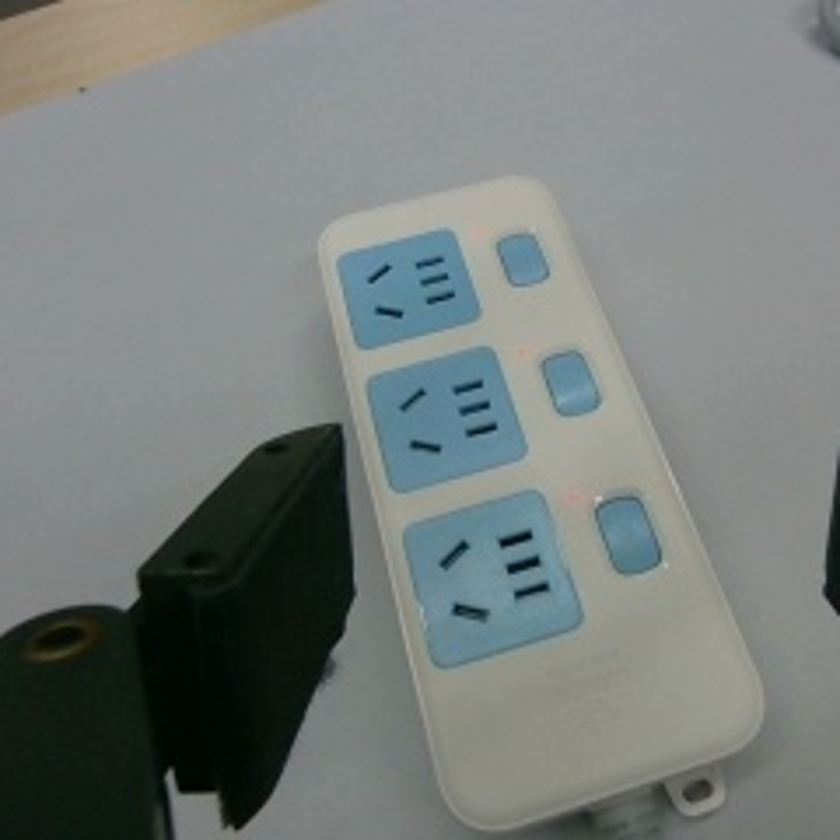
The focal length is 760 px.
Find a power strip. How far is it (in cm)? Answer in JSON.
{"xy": [586, 677], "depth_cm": 16.1}
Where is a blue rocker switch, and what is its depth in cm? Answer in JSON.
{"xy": [621, 516], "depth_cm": 17.8}
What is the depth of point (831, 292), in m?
0.243
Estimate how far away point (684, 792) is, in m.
0.174
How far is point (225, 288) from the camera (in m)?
0.247
